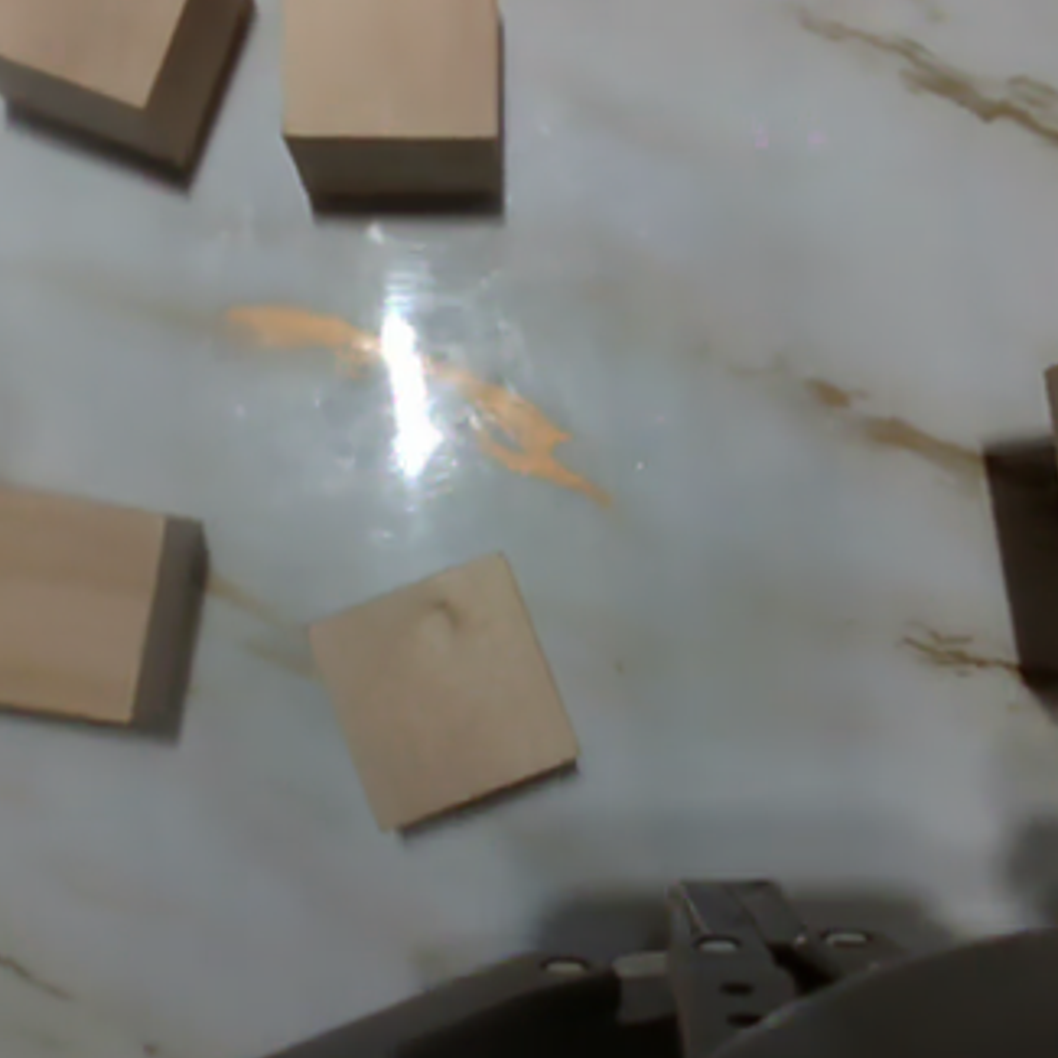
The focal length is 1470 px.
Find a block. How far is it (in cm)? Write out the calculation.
Pixel: (431, 655)
Edges: (404, 590), (481, 794)
Size in pixels = √((481 - 404)² + (794 - 590)²) = 218 px
Actual size ≈ 4.9 cm
Depth = focal length · actual size / size in pixels = 1470 · 4.9 / 218 = 33.0 cm
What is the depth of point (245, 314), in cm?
37.8
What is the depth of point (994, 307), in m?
0.379
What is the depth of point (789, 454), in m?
0.378
